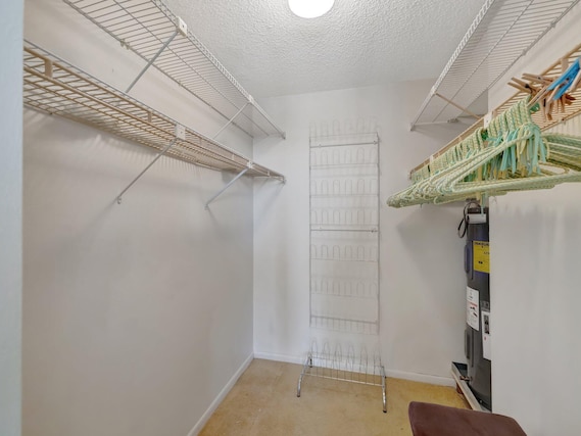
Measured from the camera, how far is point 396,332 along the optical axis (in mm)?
2212

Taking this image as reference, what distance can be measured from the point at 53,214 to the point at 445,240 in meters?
2.58

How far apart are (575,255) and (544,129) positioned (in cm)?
52

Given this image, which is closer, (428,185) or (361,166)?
(428,185)

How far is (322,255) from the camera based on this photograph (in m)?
2.36

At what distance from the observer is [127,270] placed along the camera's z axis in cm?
113

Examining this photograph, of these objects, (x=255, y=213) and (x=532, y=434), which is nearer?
(x=532, y=434)

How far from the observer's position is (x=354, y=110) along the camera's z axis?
2272mm

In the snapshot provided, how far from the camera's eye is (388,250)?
2.22 meters

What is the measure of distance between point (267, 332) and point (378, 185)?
1892 mm

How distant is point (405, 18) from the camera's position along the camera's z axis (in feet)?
4.61

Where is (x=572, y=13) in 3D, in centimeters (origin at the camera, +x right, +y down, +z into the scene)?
(111, -80, 96)

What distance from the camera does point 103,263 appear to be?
1.02 metres

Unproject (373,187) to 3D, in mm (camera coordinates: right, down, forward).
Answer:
(773, -290, 2238)

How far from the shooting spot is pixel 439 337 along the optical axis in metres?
2.13

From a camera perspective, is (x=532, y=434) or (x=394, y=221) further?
(x=394, y=221)

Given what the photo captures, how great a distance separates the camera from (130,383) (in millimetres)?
1134

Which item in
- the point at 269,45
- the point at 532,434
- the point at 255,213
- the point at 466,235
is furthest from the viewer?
the point at 255,213

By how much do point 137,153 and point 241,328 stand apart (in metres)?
1.82

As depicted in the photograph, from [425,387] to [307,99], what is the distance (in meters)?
2.87

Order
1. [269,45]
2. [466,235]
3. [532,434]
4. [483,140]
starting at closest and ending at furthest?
[483,140], [532,434], [269,45], [466,235]

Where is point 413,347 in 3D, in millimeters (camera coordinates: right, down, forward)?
(1114, 1186, 2183)

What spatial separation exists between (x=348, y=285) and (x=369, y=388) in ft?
2.83
